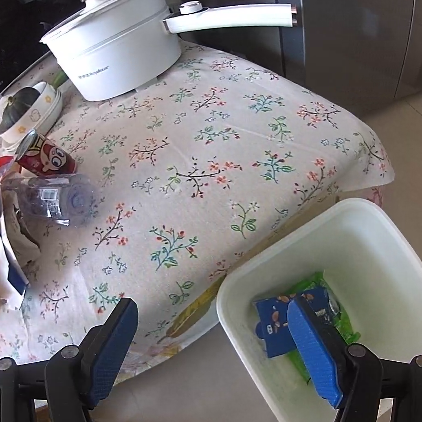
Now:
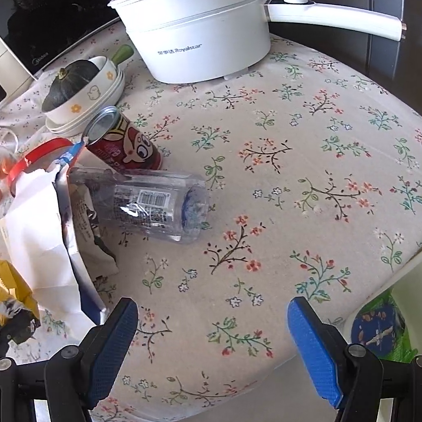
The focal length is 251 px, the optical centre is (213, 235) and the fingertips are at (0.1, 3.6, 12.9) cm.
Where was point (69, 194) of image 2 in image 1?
[2, 197]
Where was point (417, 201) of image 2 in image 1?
[282, 171]
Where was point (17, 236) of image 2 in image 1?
out of view
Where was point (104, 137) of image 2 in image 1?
[25, 153]
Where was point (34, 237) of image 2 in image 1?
out of view
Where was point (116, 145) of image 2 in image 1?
[35, 158]
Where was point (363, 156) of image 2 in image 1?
[232, 138]
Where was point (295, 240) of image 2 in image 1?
[155, 217]
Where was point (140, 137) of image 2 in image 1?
[54, 150]
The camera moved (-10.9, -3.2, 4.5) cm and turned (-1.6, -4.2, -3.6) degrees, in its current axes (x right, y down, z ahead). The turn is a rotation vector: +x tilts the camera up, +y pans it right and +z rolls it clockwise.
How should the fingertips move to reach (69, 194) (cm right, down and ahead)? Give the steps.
Match in image 1: (2, 197)
Lens distortion: too large to triangulate
Estimated depth ≈ 19.7 cm
Right of the camera ≈ -13.0 cm
Down from the camera ≈ -3.7 cm
From the fingertips = (right, down, depth) − fingertips = (-13.0, -3.7, 19.7) − (0.1, 3.6, 12.9) = (-13.1, -7.3, 6.8) cm
Between the fingers? no
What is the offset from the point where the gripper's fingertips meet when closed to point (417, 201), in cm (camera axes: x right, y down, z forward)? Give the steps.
Match in image 1: (282, 171)
Lens distortion: too large to triangulate
Estimated depth ≈ 18.4 cm
Right of the camera ≈ 19.9 cm
Down from the camera ≈ -3.4 cm
From the fingertips = (right, down, depth) − fingertips = (19.9, -3.4, 18.4) − (0.1, 3.6, 12.9) = (19.8, -7.0, 5.5) cm
Between the fingers? no
